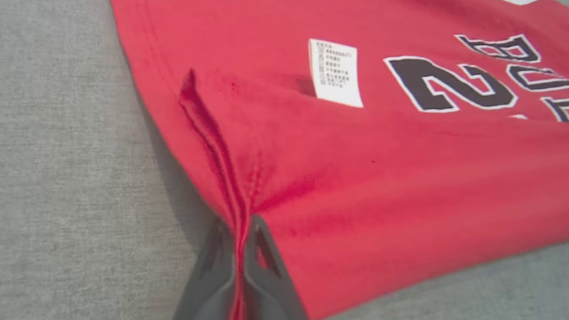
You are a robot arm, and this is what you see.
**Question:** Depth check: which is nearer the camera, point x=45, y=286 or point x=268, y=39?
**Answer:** Point x=45, y=286

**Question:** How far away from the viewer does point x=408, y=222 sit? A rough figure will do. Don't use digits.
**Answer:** Fifteen centimetres

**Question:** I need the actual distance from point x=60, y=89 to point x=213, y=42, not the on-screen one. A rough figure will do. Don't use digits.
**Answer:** Eight centimetres

